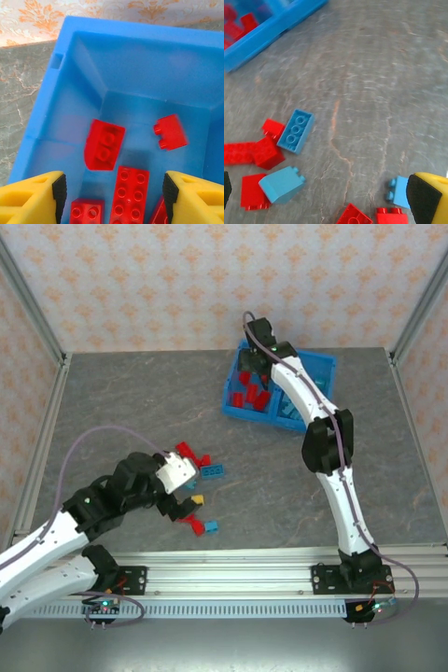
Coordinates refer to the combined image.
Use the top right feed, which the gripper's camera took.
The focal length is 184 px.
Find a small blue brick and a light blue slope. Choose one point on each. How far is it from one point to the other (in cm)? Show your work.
Small blue brick: at (398, 191), depth ≈ 20.8 cm
Light blue slope: at (282, 184), depth ≈ 22.6 cm
Gap in the image plane ≈ 13.6 cm
Depth gap = 22.6 − 20.8 = 1.8 cm
Total distance = √(gap in the image plane² + depth gap²) = √(13.6² + 1.8²) = 13.7 cm
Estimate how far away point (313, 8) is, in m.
0.396
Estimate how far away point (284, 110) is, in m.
0.321
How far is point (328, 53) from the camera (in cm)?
36.3
